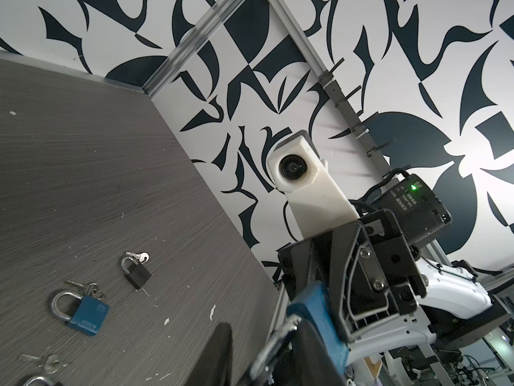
- side offset from the jaws to the blue padlock at (87, 318): left by 21.5 centimeters
- fingertips to the blue padlock at (87, 318) along approach axis: 14.9 centimeters
- remaining gripper advance to the dark padlock at (138, 274): 24.1 centimeters
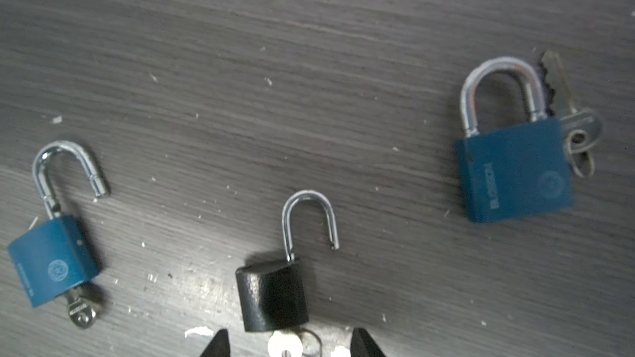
- side offset from the jaws to the silver key at (581, 122): right by 12.8 centimeters
- fingertips to the blue padlock at (514, 168) along approach axis: 3.4 centimeters
- remaining gripper advance to the silver key at (581, 122): 5.0 centimeters
